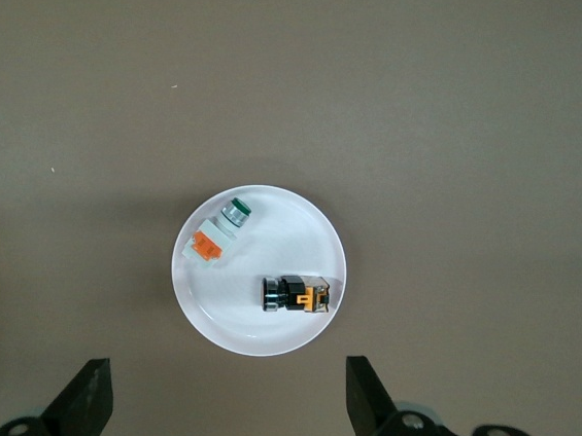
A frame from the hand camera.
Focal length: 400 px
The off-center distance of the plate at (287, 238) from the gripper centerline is 1.9 inches to the right.
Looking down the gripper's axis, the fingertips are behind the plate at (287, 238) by 10.6 inches.
